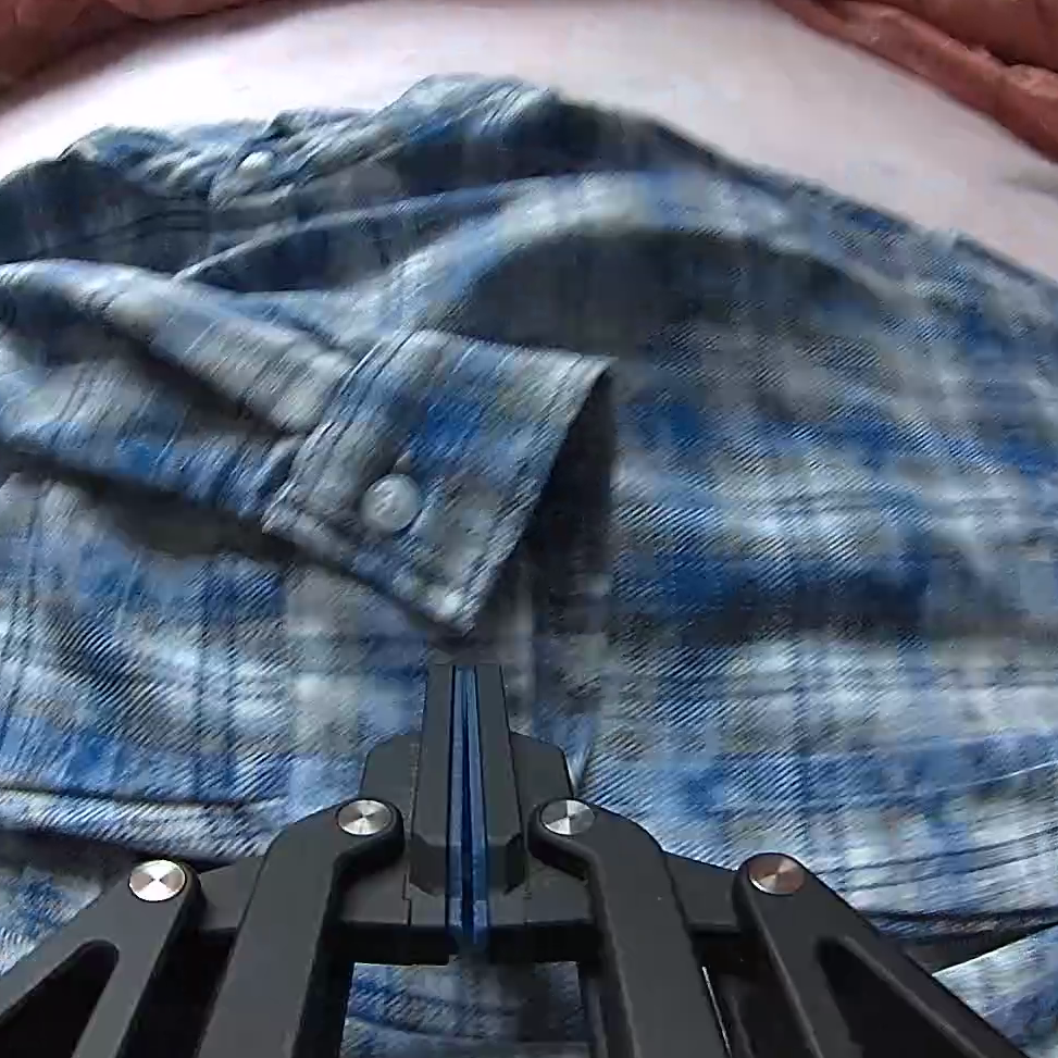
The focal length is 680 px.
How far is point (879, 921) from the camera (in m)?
0.090
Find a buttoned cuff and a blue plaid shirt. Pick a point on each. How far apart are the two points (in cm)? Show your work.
Buttoned cuff: at (417, 482), depth ≈ 13.5 cm
Blue plaid shirt: at (78, 550), depth ≈ 13.6 cm
Offset in the image plane ≈ 8.0 cm
Depth offset = 13.6 - 13.5 = 0.1 cm
Distance = √(offset in the image plane² + depth offset²) = √(8.0² + 0.1²) = 8.0 cm
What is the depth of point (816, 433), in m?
0.149
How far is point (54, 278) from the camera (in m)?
0.159
